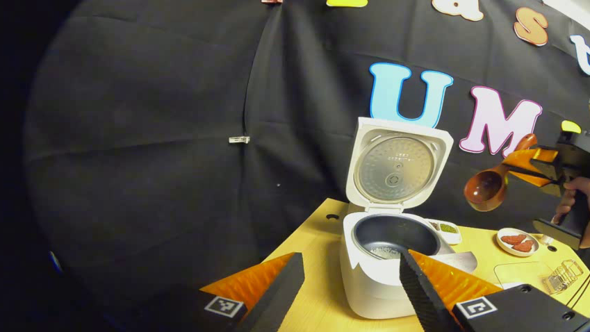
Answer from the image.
Which one is deeper in the image, the surface at (392, 253) or the surface at (299, 103)? Return JSON.
Answer:
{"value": "surface at (299, 103)"}
Of the surface at (521, 114) and the surface at (507, 271), which lies nearer to the camera? Return JSON.
Answer:
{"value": "surface at (507, 271)"}
Find the distance between the rice cooker at pixel (383, 247) and the camera. Give it in mm. A rough figure will do. Return JSON.
Answer:
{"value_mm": 516}
How far is the surface at (523, 228) from me, looking through this camera in mm? A rough figure will do. Return JSON.
Answer:
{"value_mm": 538}
Calculate the distance from the rice cooker at pixel (383, 247) to the surface at (392, 253). Give it in mm. A rough figure will do. Return JSON.
Answer:
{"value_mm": 33}
quick check: the surface at (436, 110) or the surface at (416, 198) closer to cam? Return JSON.
Answer:
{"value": "surface at (416, 198)"}
